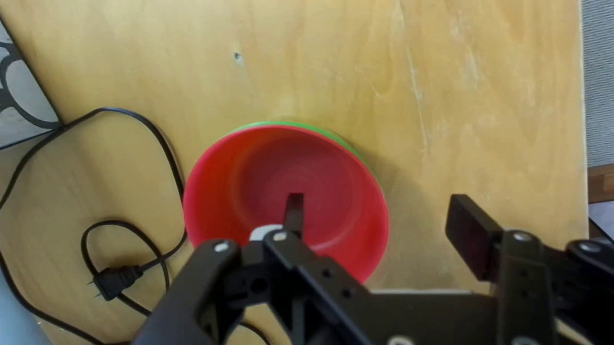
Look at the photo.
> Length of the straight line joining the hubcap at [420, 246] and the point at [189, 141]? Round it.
No hubcap in this image
